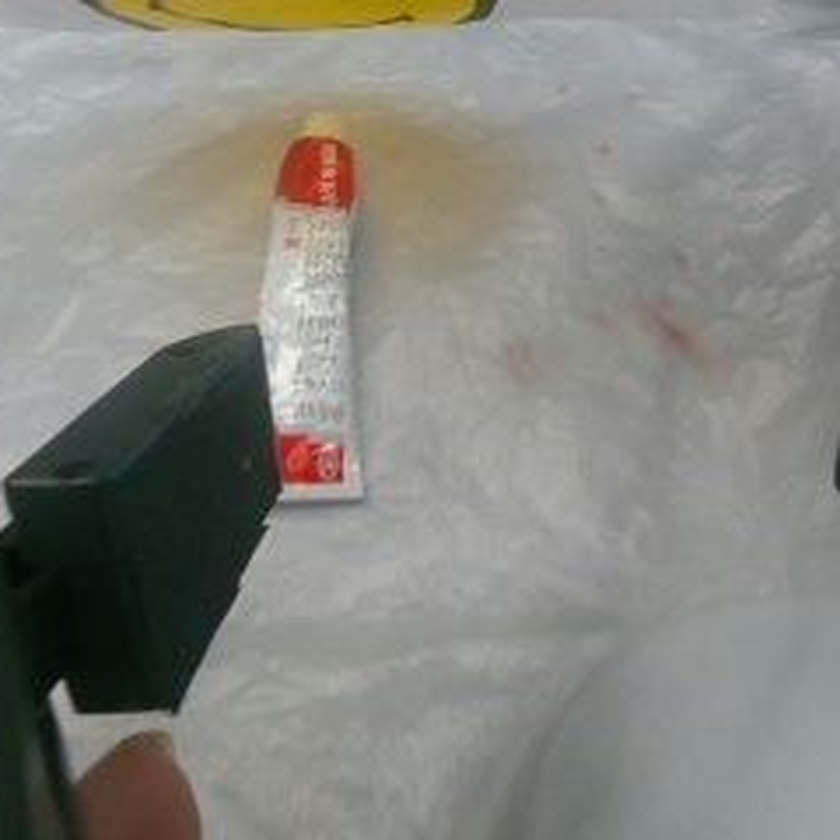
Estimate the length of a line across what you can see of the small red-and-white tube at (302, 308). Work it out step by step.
Real span ≈ 2.2 cm
Endpoints: (260, 309), (347, 307)
Apparent span = √((347 − 260)² + (309 − 307)²) = 87 px
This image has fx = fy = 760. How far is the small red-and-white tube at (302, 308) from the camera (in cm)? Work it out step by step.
Depth = focal length × real span / apparent span = 760 × 2.2 / 87 = 19.2 cm
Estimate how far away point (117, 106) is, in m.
0.259
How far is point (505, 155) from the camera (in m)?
0.258
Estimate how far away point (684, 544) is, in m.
0.176
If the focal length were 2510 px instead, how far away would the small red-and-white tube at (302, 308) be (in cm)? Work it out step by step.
Depth = focal length × real span / apparent span = 2510 × 2.2 / 87 = 63.5 cm
